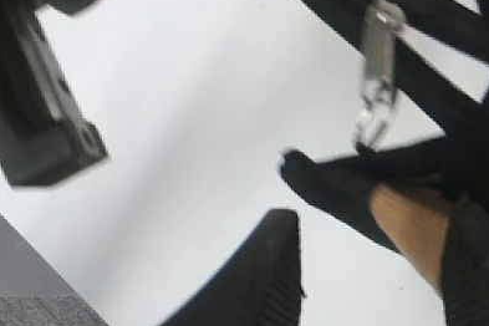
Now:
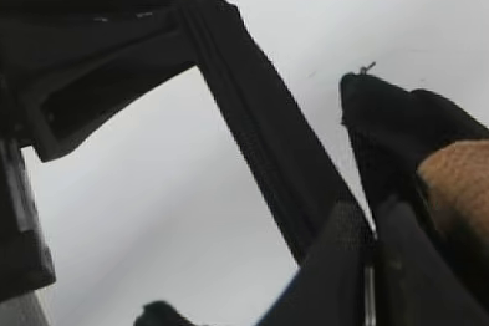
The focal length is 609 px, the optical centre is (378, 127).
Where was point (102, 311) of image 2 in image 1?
[141, 251]
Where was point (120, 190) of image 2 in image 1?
[129, 144]
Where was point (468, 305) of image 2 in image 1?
on the gripper
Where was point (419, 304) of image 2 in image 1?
on the gripper
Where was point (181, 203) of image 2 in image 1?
[193, 139]
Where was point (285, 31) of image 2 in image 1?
out of view
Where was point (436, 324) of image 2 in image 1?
on the gripper
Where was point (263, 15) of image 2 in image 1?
out of view
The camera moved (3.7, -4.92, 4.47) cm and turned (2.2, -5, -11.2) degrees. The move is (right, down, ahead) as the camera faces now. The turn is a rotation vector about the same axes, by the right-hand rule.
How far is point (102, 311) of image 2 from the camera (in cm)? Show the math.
In image 1: (141, 251)
Lens distortion: small
With the camera's turn undone = (141, 251) rotated by (-2.2, 5, 11.2) degrees = (178, 229)
Parallax in y = 229 − 311 = -82 px
Pixels from centre = 229 − 127 = 102 px
Depth = (focal length × move down − pixels from centre × move ahead) / parallax = (609 × (-4.92) − 102 × 4.47) / (-82) = (-2996.28 − 455.94) / (-82) = -3452.22 / (-82) = 42.1 cm
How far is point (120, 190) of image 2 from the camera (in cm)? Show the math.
In image 1: (129, 144)
Lens distortion: small
With the camera's turn undone = (129, 144) rotated by (-2.2, 5, 11.2) degrees = (188, 124)
Parallax in x = 188 − 120 = 68 px
Pixels from centre = 188 − 378 = -190 px
Depth = (focal length × move right − pixels from centre × move ahead) / parallax = (609 × 3.7 − (-190) × 4.47) / 68 = (2253.3 − (-849.3)) / 68 = 3102.6 / 68 = 45.6 cm
